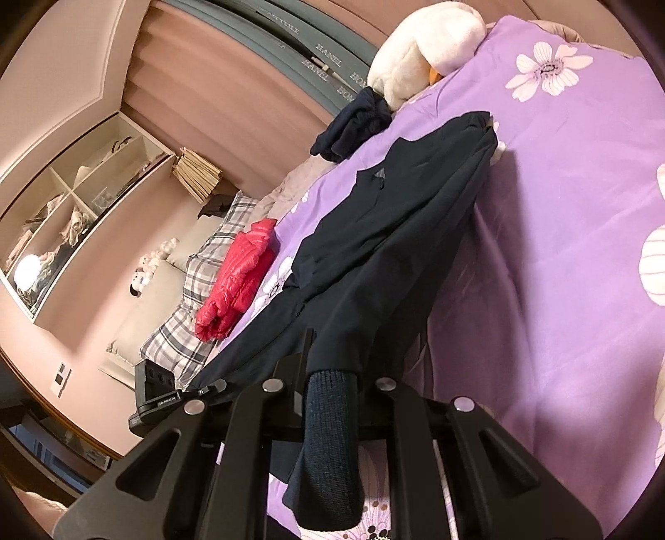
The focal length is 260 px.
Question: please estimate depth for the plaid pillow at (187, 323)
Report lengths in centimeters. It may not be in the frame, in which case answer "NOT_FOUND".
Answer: The plaid pillow at (187, 323) is at a depth of 107.1 centimeters.

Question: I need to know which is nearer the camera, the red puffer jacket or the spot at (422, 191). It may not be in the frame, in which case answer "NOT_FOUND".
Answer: In this photo, of the red puffer jacket and the spot at (422, 191), the one closer to the camera is the spot at (422, 191).

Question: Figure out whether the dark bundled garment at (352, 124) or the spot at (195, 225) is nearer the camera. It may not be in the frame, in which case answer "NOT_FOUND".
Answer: Out of the spot at (195, 225) and the dark bundled garment at (352, 124), closest to the camera is the dark bundled garment at (352, 124).

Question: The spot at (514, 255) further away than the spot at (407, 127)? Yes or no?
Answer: no

